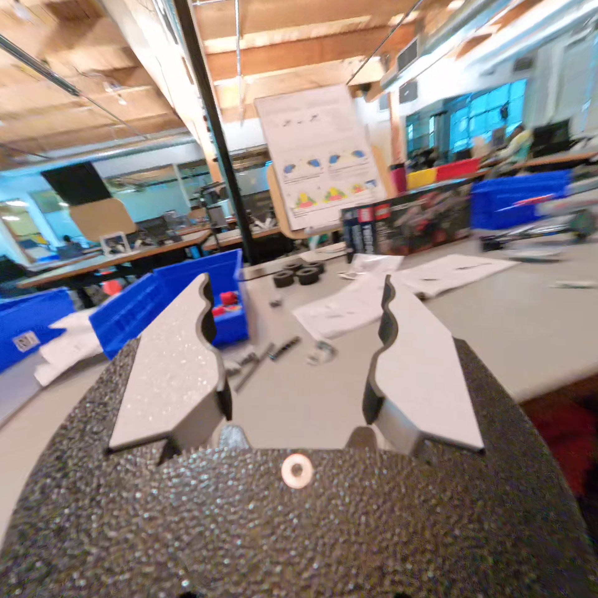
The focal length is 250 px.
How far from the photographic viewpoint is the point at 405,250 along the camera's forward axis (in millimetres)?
612

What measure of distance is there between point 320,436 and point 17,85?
6.99m

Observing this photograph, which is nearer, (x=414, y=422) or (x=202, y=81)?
(x=414, y=422)

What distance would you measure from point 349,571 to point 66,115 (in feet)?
25.21

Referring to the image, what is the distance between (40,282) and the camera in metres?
1.69

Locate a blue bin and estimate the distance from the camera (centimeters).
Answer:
(232,329), 38.7 centimeters

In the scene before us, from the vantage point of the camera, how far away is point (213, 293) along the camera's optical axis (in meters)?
0.63

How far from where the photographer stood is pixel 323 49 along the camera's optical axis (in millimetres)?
4694

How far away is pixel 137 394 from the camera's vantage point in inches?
2.70

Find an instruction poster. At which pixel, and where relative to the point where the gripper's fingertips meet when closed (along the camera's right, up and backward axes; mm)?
(320, 155), offset (61, 391, -557)

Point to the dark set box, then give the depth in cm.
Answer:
[411, 223], 59.2 cm

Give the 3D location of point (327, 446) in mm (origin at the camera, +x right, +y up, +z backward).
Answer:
(23, -121, -206)

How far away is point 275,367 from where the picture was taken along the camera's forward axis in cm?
31.8

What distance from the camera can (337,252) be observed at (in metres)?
0.78

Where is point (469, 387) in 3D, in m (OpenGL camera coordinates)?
(0.049, -0.025, -0.072)

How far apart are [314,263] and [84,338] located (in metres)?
0.50

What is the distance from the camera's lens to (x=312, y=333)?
1.225ft

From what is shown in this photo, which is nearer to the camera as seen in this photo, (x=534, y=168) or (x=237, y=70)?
(x=534, y=168)

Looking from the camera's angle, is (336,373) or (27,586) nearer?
(27,586)

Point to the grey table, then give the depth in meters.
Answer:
[485, 336], 0.285 meters

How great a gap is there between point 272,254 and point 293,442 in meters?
2.09
